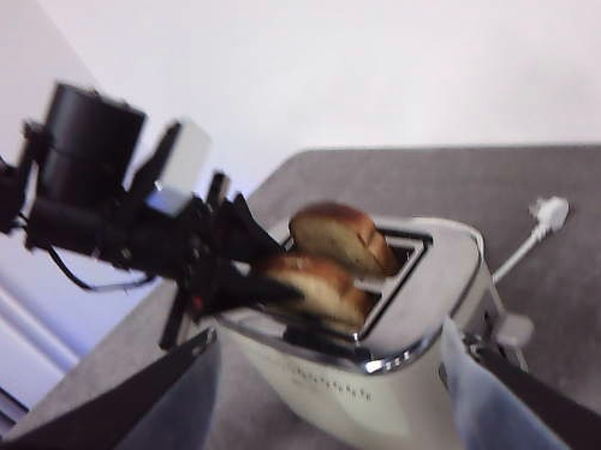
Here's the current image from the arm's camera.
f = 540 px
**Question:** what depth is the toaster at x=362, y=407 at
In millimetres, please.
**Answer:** 418 mm

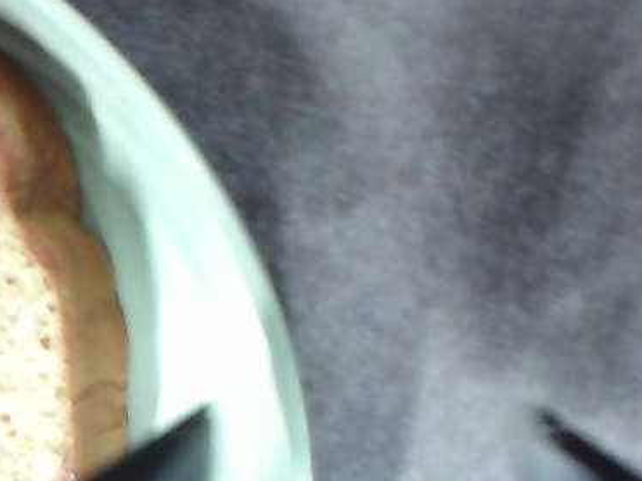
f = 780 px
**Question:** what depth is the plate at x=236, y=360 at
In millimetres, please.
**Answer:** 151 mm

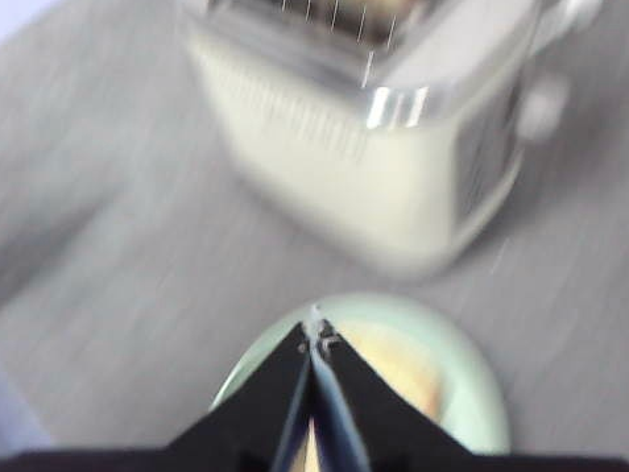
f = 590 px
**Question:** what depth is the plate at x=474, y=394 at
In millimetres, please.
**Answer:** 402 mm

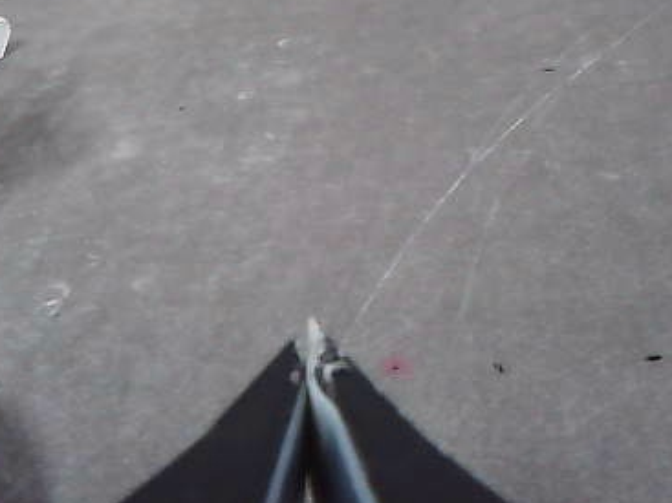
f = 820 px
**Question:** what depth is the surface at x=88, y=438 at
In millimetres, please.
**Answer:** 299 mm

